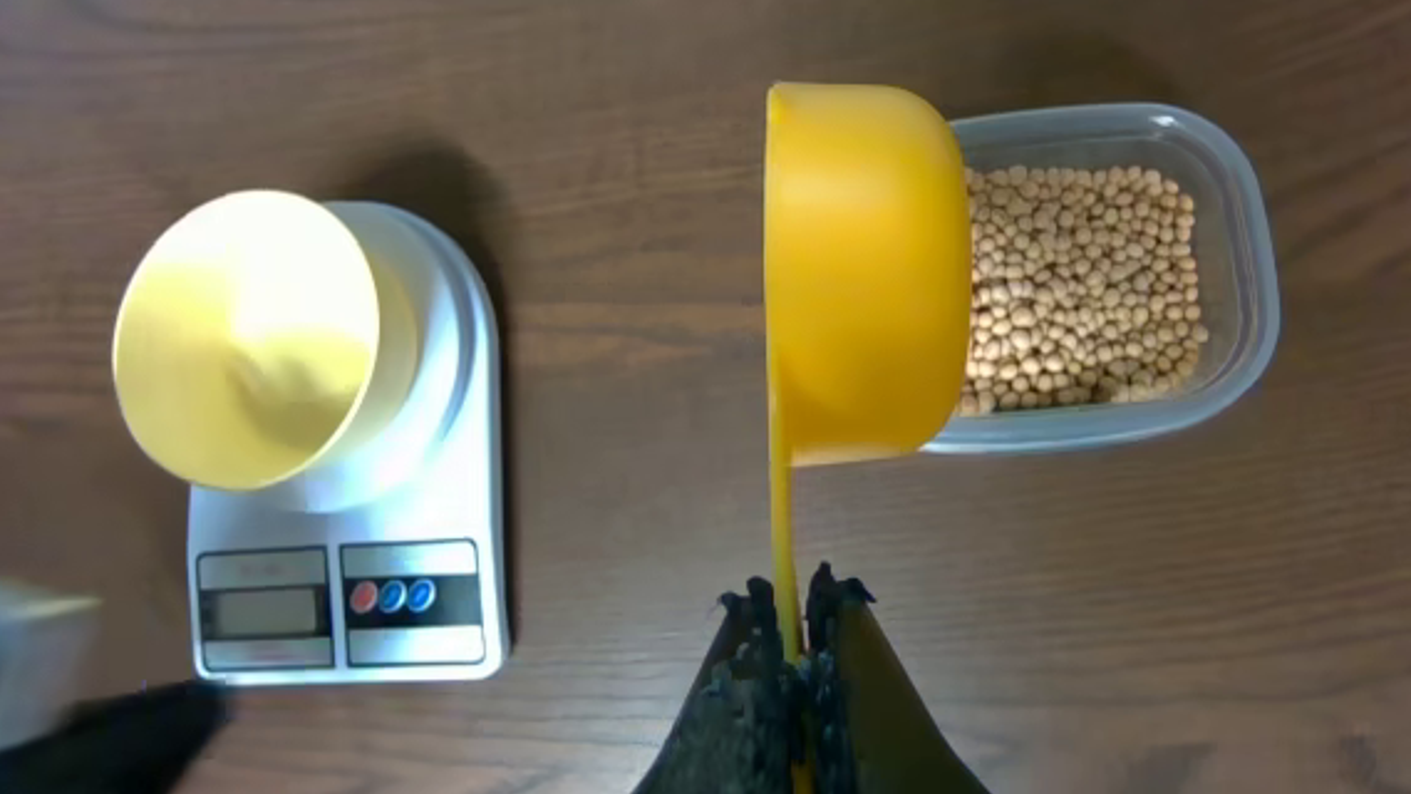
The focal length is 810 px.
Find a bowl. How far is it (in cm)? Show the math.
Location: (249, 333)
Endpoints: (120, 406), (391, 271)
Apparent span = √((391 − 120)² + (406 − 271)²) = 303 px
True span ≈ 12.1 cm
Distance from the camera = focal length × true span ÷ apparent span = 810 × 12.1 ÷ 303 = 32.3 cm
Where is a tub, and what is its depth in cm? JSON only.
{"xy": [1241, 249], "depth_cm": 27.2}
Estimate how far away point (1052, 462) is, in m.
0.34
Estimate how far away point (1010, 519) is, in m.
0.34
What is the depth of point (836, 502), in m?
0.35
